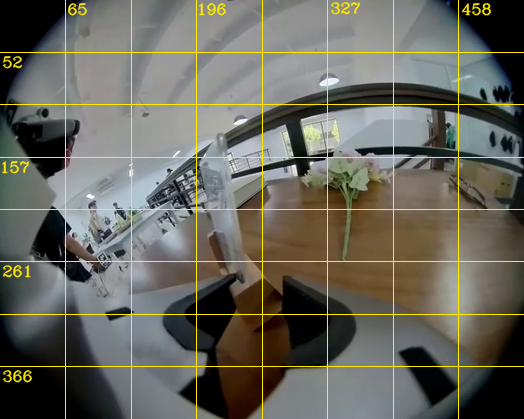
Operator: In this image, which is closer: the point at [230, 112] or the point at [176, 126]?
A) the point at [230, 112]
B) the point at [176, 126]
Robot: B
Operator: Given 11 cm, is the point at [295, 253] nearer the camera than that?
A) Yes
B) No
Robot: B
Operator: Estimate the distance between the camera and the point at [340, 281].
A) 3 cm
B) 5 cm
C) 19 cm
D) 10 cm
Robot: D
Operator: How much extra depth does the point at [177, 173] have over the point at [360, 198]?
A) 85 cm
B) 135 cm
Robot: A
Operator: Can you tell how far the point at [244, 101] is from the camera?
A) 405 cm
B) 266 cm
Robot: A
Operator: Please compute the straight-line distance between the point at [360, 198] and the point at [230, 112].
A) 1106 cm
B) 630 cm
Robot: B
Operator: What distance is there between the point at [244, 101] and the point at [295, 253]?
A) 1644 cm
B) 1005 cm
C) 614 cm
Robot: C
